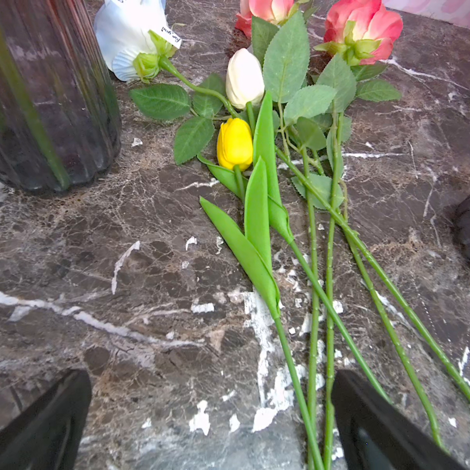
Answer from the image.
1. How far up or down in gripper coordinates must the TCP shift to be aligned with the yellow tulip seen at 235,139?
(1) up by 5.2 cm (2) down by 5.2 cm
1
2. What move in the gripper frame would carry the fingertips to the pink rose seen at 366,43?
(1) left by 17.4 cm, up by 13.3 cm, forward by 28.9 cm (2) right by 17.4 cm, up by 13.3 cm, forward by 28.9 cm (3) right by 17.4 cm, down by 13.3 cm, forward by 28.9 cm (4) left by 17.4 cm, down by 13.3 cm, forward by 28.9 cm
2
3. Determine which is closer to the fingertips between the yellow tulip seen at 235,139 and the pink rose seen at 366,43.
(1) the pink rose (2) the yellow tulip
2
